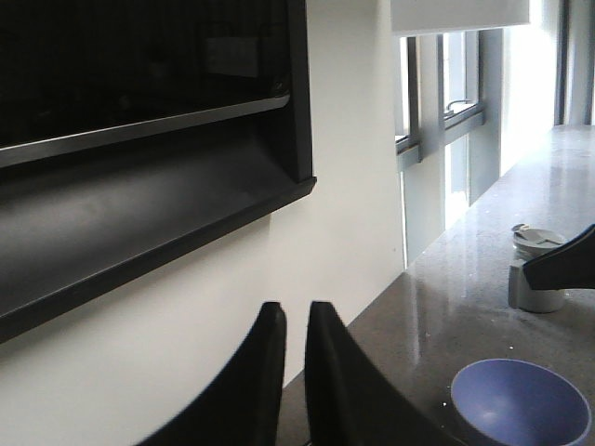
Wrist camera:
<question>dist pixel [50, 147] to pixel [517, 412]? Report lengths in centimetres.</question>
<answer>60.3 centimetres.</answer>
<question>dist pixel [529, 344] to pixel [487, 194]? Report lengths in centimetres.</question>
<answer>73.3 centimetres.</answer>
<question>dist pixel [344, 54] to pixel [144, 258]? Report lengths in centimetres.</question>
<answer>45.7 centimetres.</answer>
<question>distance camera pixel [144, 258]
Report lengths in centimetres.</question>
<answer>38.9 centimetres.</answer>
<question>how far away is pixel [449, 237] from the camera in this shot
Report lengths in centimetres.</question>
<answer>111.3 centimetres.</answer>
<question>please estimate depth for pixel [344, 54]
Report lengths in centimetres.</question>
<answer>69.6 centimetres.</answer>
